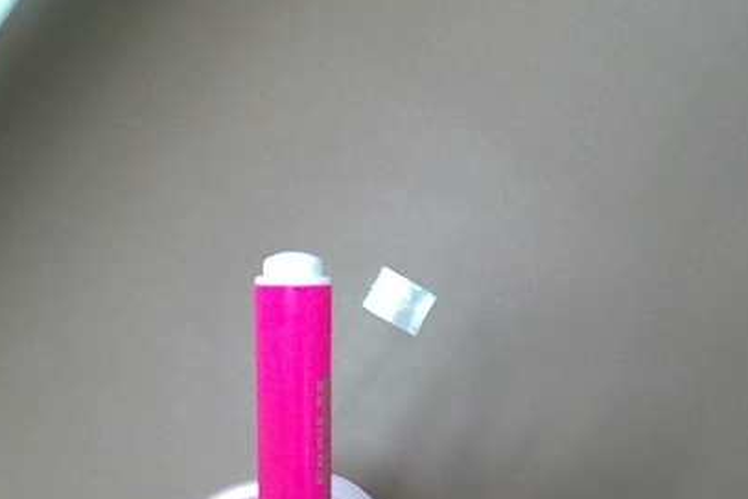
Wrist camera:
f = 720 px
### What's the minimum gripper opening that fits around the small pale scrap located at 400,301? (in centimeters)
3.1 cm

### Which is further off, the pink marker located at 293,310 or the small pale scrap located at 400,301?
The small pale scrap

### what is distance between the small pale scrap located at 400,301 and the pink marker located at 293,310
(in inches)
9.6 in

